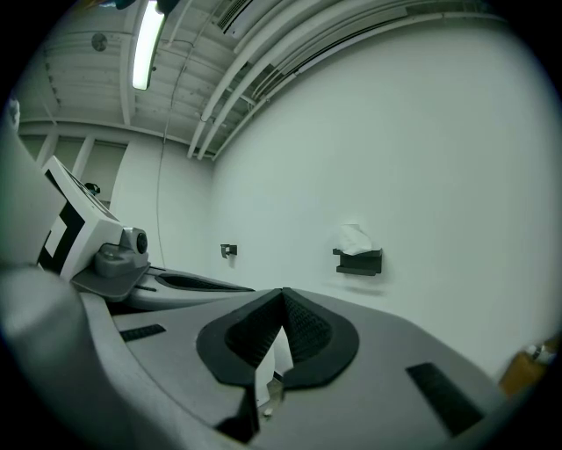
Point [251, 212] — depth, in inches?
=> 42.6 in.
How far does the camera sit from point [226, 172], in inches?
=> 64.3 in.
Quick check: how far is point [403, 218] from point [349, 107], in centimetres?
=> 63.4 cm.
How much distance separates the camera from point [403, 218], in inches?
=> 15.0 in.
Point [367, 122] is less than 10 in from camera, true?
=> Nope.
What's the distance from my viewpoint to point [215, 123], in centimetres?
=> 132.1 cm.
